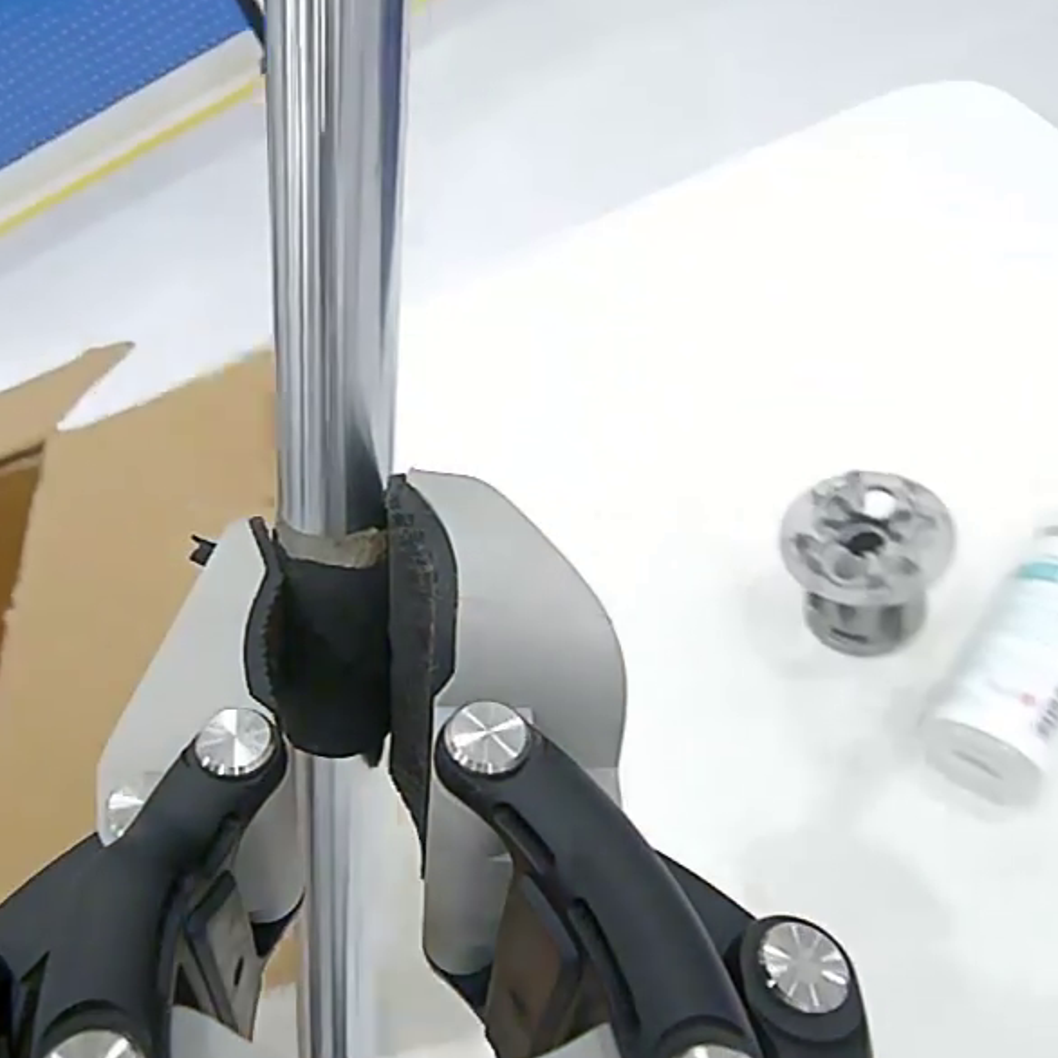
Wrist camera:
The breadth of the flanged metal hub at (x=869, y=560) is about 0.06 meters.
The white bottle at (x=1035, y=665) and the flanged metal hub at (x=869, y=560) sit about 0.06 meters from each other.
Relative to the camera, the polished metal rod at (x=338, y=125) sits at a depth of 0.10 meters.
